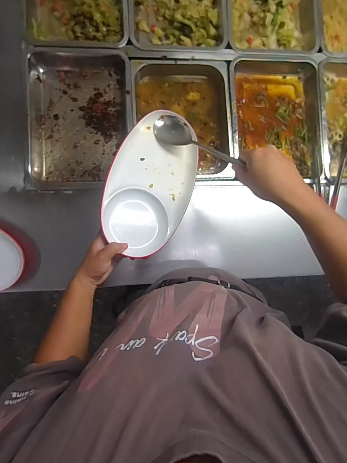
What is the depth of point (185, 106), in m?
0.652
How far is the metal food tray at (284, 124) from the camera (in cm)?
72.5
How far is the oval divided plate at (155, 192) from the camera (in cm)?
55.1
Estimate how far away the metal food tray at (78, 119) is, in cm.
66.6
